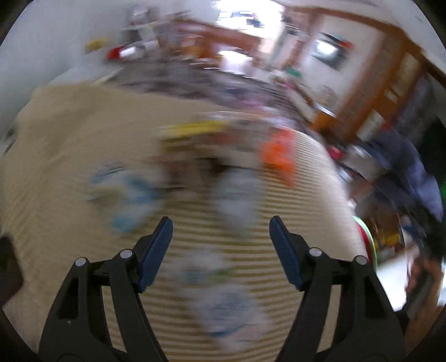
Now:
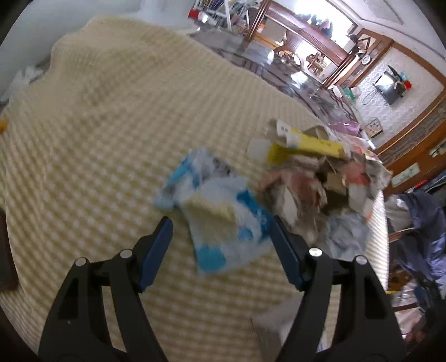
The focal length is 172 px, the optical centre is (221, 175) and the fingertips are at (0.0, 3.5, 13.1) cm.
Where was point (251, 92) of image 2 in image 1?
[154, 111]
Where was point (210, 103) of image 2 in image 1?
[123, 130]
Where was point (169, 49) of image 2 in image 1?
[92, 100]
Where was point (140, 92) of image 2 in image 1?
[75, 138]
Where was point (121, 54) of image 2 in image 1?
[60, 116]
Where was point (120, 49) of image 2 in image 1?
[59, 112]
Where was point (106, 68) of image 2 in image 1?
[53, 129]
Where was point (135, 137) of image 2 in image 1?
[76, 169]
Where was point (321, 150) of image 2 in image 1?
[192, 132]
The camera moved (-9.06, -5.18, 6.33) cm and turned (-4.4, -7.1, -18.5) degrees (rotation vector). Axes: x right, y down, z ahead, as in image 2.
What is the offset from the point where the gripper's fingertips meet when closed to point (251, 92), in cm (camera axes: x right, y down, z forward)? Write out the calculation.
Same point in image 1: (154, 111)
Lens distortion: too large to triangulate
Depth by eye ≈ 25.0 cm
Right of the camera ≈ 4.8 cm
Down from the camera ≈ -13.2 cm
Offset = (right, down, depth) − fingertips = (4.8, -13.2, 25.0) − (0.0, 3.5, 13.1) = (4.8, -16.7, 11.9) cm
Between the fingers? no
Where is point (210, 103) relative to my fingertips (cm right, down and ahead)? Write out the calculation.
Same point in image 1: (123, 130)
Lens distortion: too large to triangulate
Depth by eye ≈ 20.2 cm
Right of the camera ≈ -1.4 cm
Down from the camera ≈ -9.0 cm
Offset = (right, down, depth) − fingertips = (-1.4, -9.0, 20.2) − (0.0, 3.5, 13.1) = (-1.4, -12.5, 7.1) cm
Between the fingers? no
